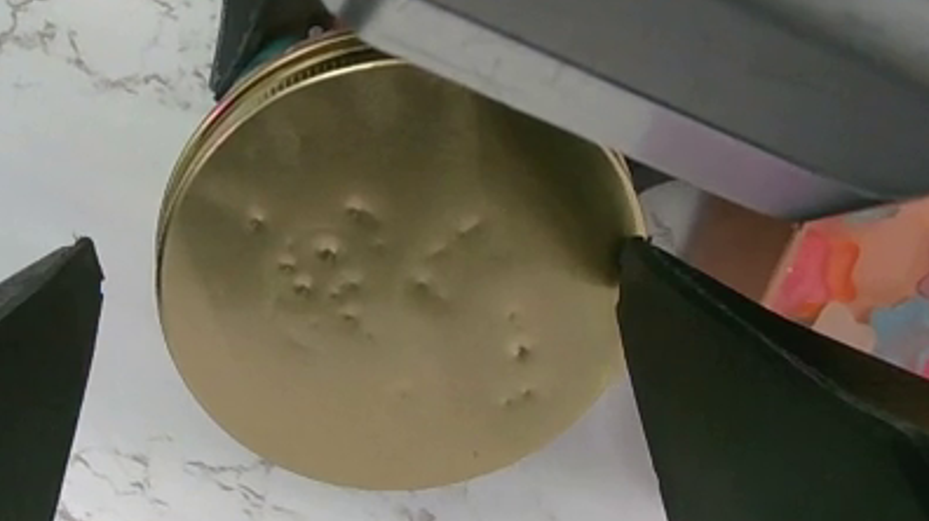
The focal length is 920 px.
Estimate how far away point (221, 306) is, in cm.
15.2
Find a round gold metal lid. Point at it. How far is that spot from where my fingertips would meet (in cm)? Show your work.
Where the fingertips would meet: at (354, 283), depth ≈ 14.9 cm
Round gold metal lid: at (388, 252), depth ≈ 14.9 cm
Forward = object depth − fingertip depth = 14.9 − 14.9 = 0.0 cm
Right of the fingertips ≈ 0.5 cm
Down from the fingertips ≈ -0.5 cm
Straight-line distance = √(forward² + right² + down²) = √(0.0² + 0.5² + (-0.5)²) = 0.7 cm
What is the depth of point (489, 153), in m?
0.144
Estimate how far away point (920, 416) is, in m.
0.082
